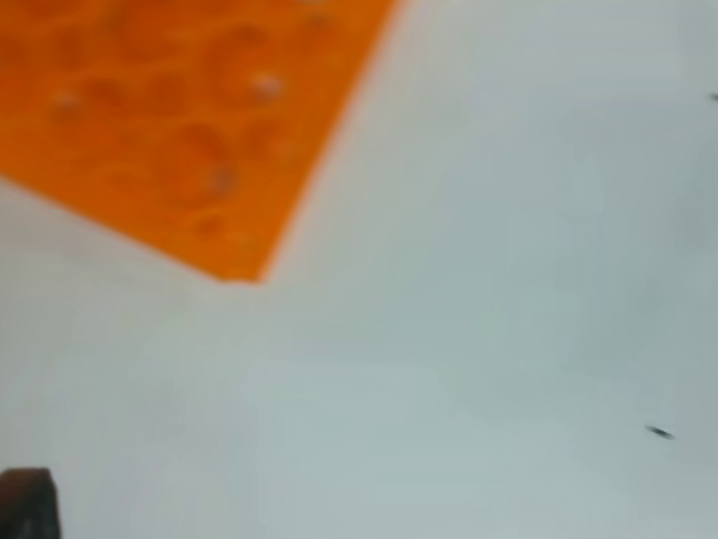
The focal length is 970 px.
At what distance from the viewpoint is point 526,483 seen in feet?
1.214

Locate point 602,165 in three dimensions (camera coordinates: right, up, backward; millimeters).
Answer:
(93, 40, -372)

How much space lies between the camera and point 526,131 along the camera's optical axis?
0.375 metres

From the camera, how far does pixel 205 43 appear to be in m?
0.340

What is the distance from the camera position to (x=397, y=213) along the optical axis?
0.379 metres

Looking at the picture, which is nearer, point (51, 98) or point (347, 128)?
point (51, 98)

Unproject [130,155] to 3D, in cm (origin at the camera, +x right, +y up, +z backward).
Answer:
(-8.2, 4.1, -35.2)

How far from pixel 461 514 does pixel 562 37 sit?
0.613ft

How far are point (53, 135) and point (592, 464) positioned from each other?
23.2 centimetres

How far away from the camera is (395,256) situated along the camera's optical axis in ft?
1.240

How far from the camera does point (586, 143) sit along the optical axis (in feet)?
1.225

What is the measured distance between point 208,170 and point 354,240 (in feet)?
0.209

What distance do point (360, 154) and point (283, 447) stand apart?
0.387 ft

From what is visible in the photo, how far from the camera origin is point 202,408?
1.254 ft

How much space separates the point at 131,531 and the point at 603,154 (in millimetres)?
234

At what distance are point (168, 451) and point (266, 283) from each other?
0.076 m

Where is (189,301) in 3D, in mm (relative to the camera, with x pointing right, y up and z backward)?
(-67, -13, -384)

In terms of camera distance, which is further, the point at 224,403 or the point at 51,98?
the point at 224,403

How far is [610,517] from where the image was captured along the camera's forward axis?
0.367 meters

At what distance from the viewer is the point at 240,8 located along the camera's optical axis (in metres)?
0.341

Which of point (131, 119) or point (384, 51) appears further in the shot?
point (384, 51)
